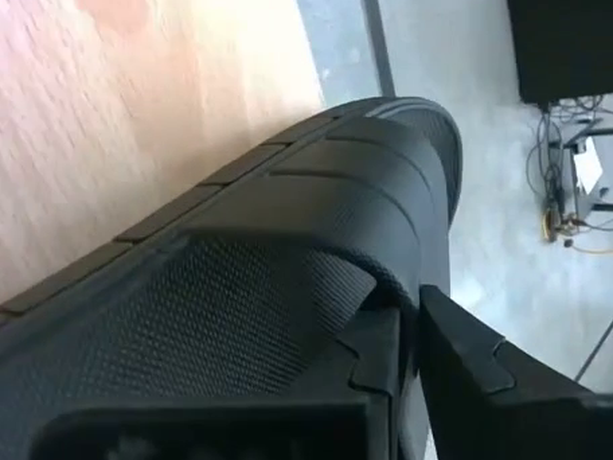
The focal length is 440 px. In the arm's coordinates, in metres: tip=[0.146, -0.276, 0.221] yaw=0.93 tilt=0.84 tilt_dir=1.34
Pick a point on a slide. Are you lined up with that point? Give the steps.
Slide: at (379, 295)
Going straight down, the gripper lands at: (326, 283)
Gap right in the picture ≈ -0.016 m (as if seen from straight overhead; perspective puts the point's pixel right of the landing spot)
Gap up in the picture ≈ 0.004 m
Picture right, in the arm's axes = (cos(yaw), sin(yaw)) = (cos(0.93), sin(0.93)) = (0.598, 0.802)
Picture up, in the arm's axes = (-sin(yaw), cos(yaw)) = (-0.802, 0.598)
Move = gap right * picture right + gap up * picture up = -0.016 * (0.598, 0.802) + 0.004 * (-0.802, 0.598) = (-0.013, -0.010) m
Goal = tip + move = (0.146, -0.276) + (-0.013, -0.010) = (0.133, -0.286) m
Distance to move = sqrt((-0.013)^2 + (-0.010)^2) = 0.016 m
Lined up (within 0.02 m)? 0.016 < 0.02, so yes
